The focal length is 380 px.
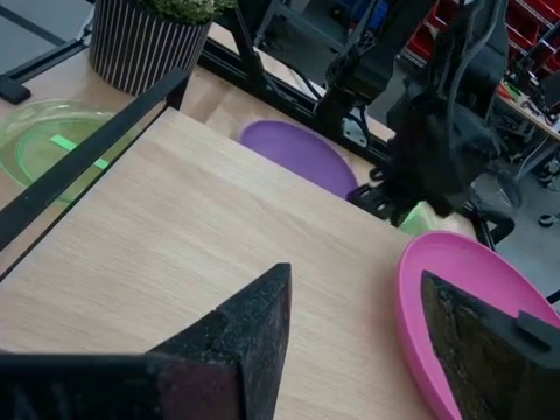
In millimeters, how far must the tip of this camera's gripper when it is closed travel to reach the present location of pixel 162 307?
107

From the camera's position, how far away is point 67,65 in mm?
485

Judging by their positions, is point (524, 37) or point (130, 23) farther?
point (524, 37)

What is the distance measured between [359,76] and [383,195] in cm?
23.5

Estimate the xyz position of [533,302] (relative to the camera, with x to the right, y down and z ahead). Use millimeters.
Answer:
(216, 79, 299)

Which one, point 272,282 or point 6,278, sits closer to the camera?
point 272,282

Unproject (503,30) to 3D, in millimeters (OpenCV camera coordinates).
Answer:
(227, -182, 361)

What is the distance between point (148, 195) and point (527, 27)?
167.09 inches

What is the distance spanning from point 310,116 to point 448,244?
40.9cm

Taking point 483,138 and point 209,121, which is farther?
point 209,121

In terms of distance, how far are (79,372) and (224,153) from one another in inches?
9.46

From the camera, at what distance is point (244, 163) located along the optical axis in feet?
0.896

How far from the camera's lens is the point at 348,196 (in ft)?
1.578

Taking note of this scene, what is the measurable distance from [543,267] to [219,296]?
3.018 metres

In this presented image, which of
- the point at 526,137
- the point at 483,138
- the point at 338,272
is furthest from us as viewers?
the point at 526,137

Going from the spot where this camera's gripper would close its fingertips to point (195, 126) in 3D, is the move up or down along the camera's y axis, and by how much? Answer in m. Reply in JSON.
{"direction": "up", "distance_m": 0.078}

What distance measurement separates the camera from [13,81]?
421mm

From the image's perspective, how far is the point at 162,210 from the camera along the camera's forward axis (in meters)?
0.215

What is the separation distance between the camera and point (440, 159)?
0.363m

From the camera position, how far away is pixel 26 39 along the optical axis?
67.92 inches

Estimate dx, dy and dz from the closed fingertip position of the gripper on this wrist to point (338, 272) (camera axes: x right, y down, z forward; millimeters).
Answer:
(18, 22, 136)

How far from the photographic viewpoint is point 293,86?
2.266 ft

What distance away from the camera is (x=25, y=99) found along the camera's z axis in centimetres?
41.9

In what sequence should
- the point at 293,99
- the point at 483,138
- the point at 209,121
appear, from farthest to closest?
the point at 293,99 → the point at 209,121 → the point at 483,138

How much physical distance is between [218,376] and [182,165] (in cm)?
20.4

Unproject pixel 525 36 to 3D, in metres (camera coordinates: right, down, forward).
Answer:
(2.315, -1.637, 3.329)

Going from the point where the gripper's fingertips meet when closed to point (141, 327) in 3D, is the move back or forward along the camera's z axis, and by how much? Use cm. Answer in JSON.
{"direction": "forward", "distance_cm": 6.3}
